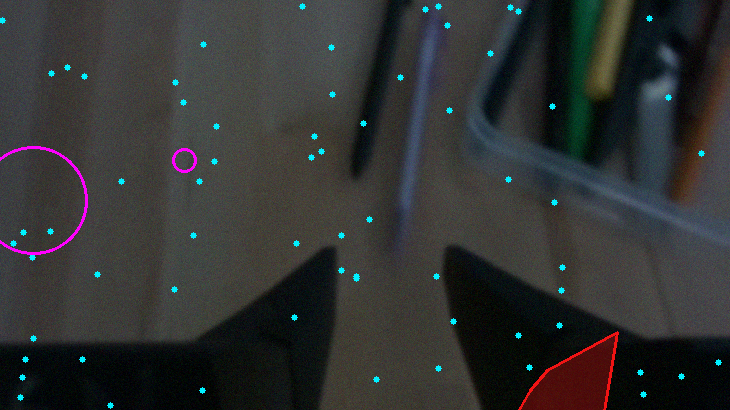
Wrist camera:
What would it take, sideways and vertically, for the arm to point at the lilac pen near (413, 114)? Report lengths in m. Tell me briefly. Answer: Move 0.013 m right and 0.035 m up.
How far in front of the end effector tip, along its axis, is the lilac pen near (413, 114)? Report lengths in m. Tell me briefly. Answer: Something like 0.085 m.
